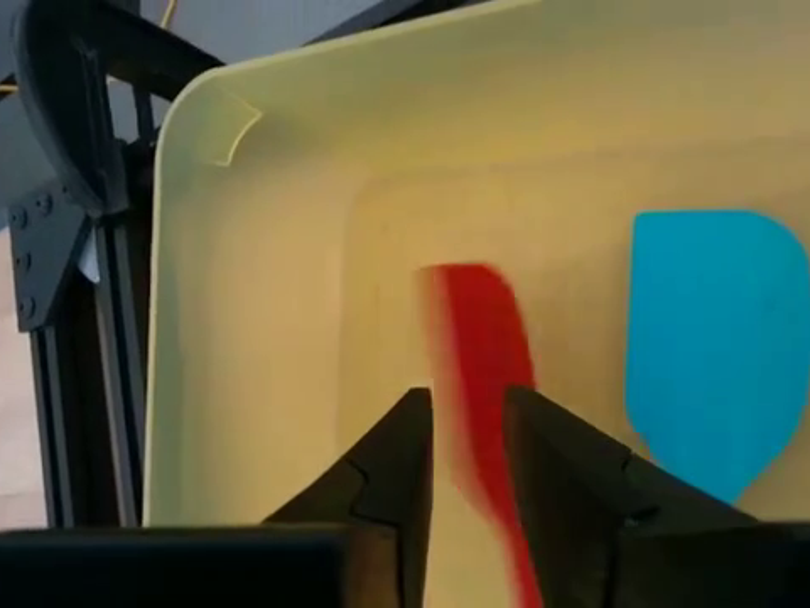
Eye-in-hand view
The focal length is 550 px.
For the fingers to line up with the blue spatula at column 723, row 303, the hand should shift 7 centimeters right.
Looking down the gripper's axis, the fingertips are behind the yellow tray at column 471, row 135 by 8 centimeters.
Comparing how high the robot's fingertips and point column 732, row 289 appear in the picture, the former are lower.
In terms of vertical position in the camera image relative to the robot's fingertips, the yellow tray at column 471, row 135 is further up.
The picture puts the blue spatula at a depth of 13 centimeters.
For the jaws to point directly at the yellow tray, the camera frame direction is up.
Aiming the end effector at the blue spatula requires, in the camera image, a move up.
